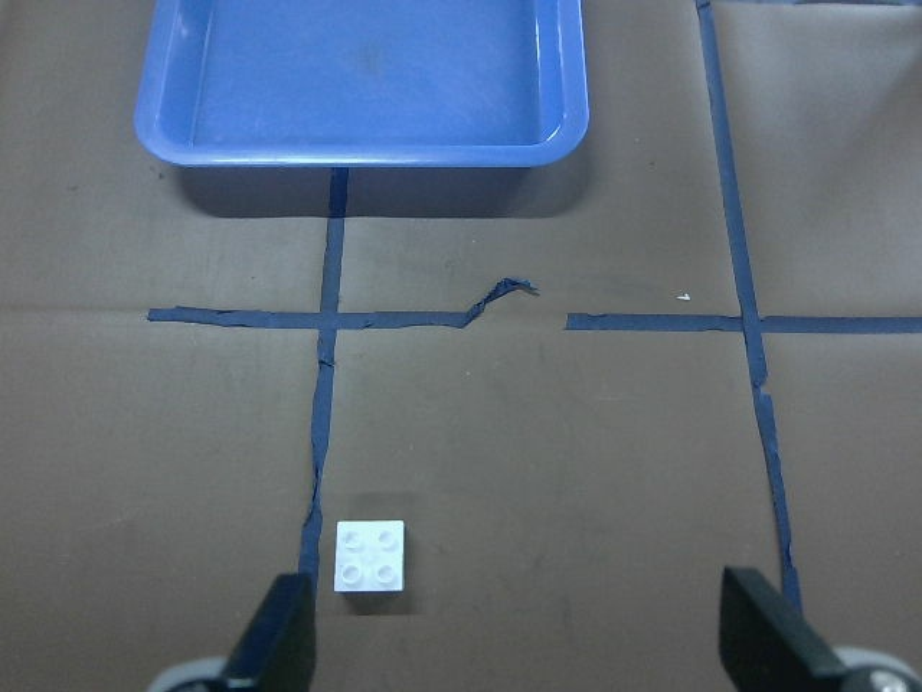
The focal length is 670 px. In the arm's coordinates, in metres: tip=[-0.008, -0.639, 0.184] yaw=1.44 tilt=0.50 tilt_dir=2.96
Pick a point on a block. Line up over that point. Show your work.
Block: pixel (369, 547)
Spot straight below the gripper: (482, 602)
Offset right in the picture: about -0.054 m
Offset up in the picture: about 0.025 m
Picture right, in the arm's axes = (cos(yaw), sin(yaw)) = (cos(1.44), sin(1.44)) = (0.130, 0.991)
Picture up, in the arm's axes = (-sin(yaw), cos(yaw)) = (-0.991, 0.130)
Move = offset right * picture right + offset up * picture up = -0.054 * (0.130, 0.991) + 0.025 * (-0.991, 0.130) = (-0.032, -0.050) m
Goal = tip + move = (-0.008, -0.639) + (-0.032, -0.050) = (-0.040, -0.689) m
Length of the move = sqrt((-0.032)^2 + (-0.050)^2) = 0.059 m
Already lined up (within 0.02 m)? 0.059 >= 0.02, so no
